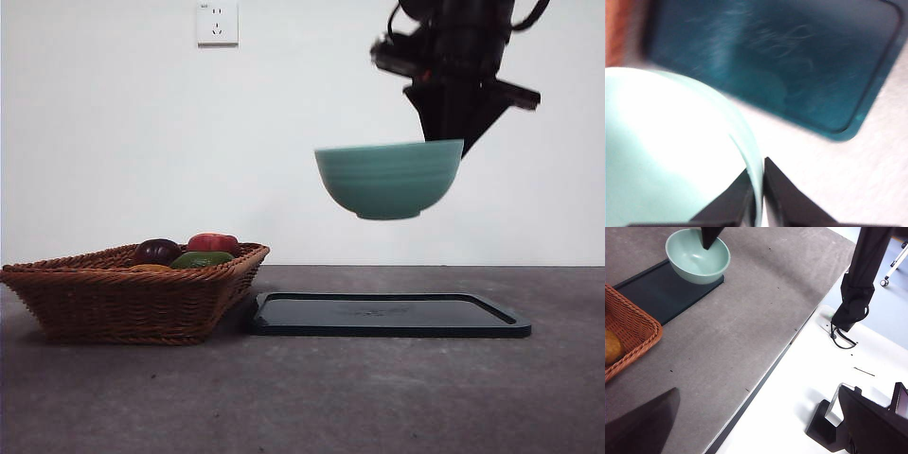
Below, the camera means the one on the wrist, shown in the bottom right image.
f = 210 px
**Question:** For the next grasp on the golden fruit at (x=612, y=347), shift left or shift right?
**Answer:** left

**Question:** Along the gripper's pointing direction, how far is the fingertip plane from the golden fruit at (x=612, y=347)? A rough figure will do.
**Answer:** 249 mm

